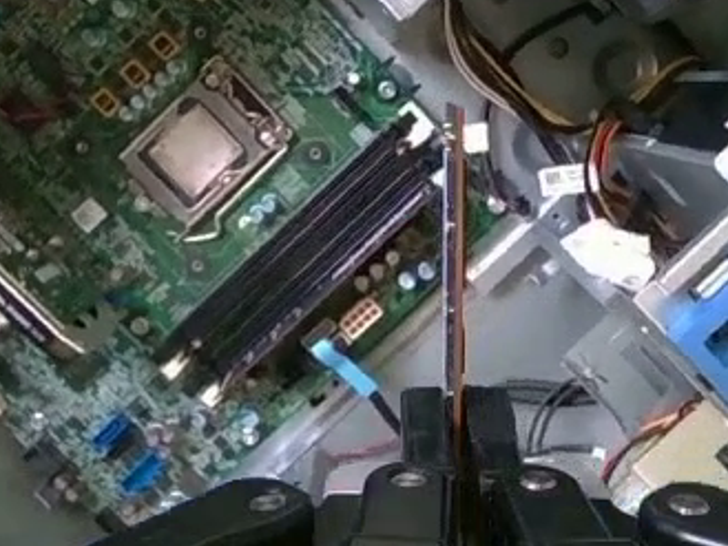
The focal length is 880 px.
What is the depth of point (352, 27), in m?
0.400
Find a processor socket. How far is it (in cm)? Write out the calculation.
Location: (217, 138)
Opposite edges: (153, 201), (259, 95)
Span in the image = sqrt((259 - 153)^2 + (201 - 95)^2) = 150 px
True span ≈ 6.8 cm
Distance from the camera = focal length * true span / span in the image = 880 * 6.8 / 150 = 39.9 cm
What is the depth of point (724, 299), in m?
0.248
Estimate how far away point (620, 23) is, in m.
0.405
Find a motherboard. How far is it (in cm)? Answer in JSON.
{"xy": [149, 177], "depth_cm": 39.3}
